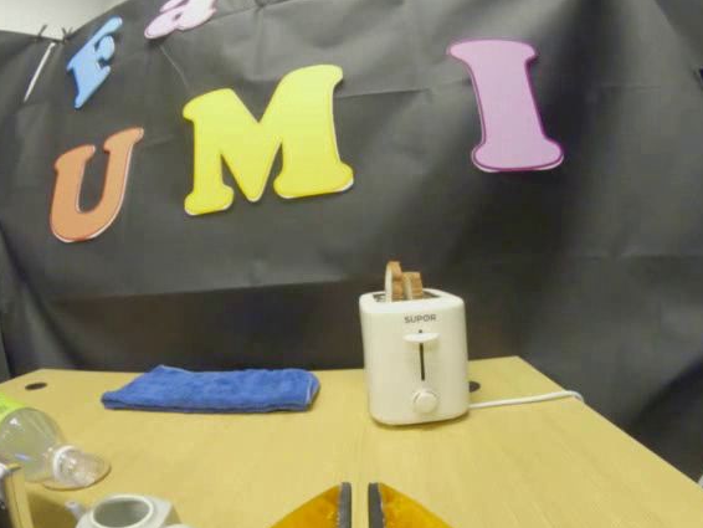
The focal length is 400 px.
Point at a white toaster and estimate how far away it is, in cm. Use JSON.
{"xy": [415, 329], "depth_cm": 44.4}
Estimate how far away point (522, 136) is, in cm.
56.9
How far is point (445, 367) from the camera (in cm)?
45.1
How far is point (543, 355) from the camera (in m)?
0.672
